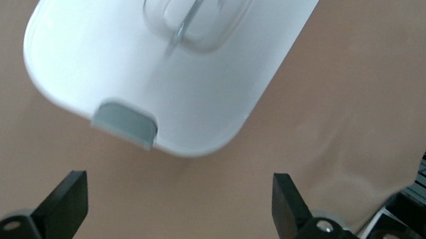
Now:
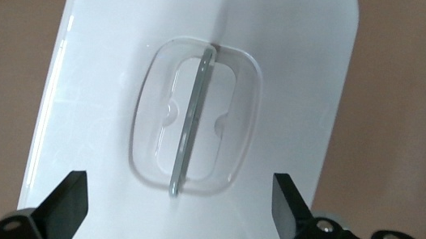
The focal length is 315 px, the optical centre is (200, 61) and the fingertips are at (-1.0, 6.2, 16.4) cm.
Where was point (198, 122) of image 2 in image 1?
out of view
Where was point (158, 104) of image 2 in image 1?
out of view
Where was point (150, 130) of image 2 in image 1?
out of view
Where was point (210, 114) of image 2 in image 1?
out of view
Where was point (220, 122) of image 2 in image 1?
out of view
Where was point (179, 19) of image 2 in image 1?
out of view
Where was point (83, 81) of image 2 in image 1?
out of view
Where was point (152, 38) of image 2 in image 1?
out of view
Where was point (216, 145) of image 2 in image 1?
[214, 16]
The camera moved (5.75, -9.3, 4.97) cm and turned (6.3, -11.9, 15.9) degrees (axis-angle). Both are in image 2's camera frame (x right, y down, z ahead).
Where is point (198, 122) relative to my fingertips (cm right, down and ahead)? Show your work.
In image 1: out of view, so can't triangulate
Depth ≈ 25.8 cm
Right of the camera = (x − centre x) × depth / focal length = (198 − 200) × 25.8 / 315 = -0.2 cm
Down from the camera = (y − centre y) × depth / focal length = (122 − 61) × 25.8 / 315 = 5.0 cm
Offset = (right, down, depth) − fingertips = (-0.2, 5.0, 25.8) − (-1.0, 6.2, 16.4) = (0.8, -1.2, 9.4) cm
Between the fingers? no
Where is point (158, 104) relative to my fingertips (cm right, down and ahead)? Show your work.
In image 1: out of view, so can't triangulate
Depth ≈ 25.3 cm
Right of the camera = (x − centre x) × depth / focal length = (158 − 200) × 25.3 / 315 = -3.4 cm
Down from the camera = (y − centre y) × depth / focal length = (104 − 61) × 25.3 / 315 = 3.5 cm
Offset = (right, down, depth) − fingertips = (-3.4, 3.5, 25.3) − (-1.0, 6.2, 16.4) = (-2.4, -2.7, 8.9) cm
Between the fingers? no
